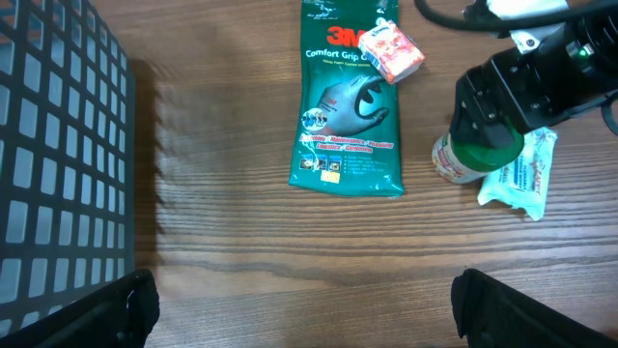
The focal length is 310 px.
<question>How far left/right must the TCP travel to sit in line with the grey basket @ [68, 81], in cm? Reply in plain English.</question>
<answer>20.6 cm left or so.</answer>
<question>What is the distance between the camera and the grey basket, in cm? Reply in plain English.</question>
<answer>Looks like 26.5 cm.</answer>
